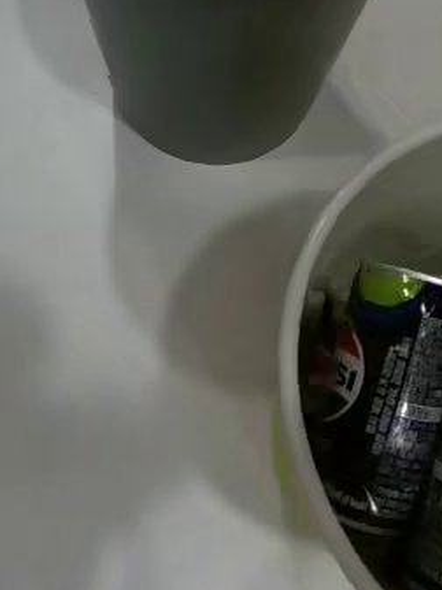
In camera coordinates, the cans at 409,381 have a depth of 27.9 centimeters.
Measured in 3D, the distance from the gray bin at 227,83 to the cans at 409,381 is 19.0 centimeters.
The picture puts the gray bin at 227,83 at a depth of 37.2 centimeters.
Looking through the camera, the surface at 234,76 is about 36.4 centimeters away.
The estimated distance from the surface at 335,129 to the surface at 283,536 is 28.4 centimeters.
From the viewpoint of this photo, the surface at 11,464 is 43.1 centimeters away.
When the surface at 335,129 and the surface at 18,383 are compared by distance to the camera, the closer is the surface at 18,383.
